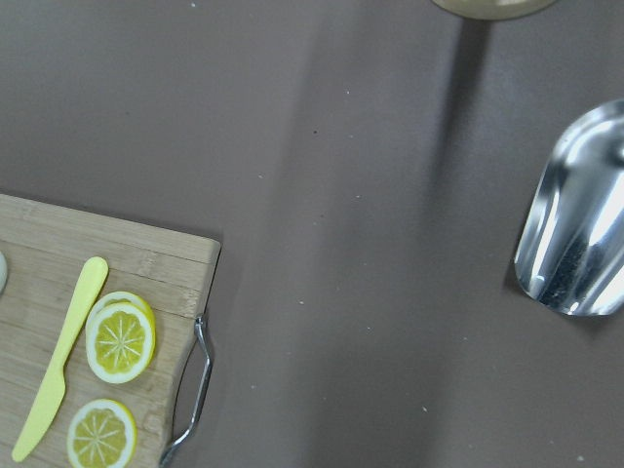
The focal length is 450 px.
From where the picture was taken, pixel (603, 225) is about 300 mm away.
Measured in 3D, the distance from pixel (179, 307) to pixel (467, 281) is 224 mm.
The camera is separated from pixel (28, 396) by 371 mm.
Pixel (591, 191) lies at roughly 304 mm from the camera.
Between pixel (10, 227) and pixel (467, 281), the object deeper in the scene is pixel (10, 227).
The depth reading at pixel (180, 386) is 365 mm.
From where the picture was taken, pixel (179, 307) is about 360 mm away.
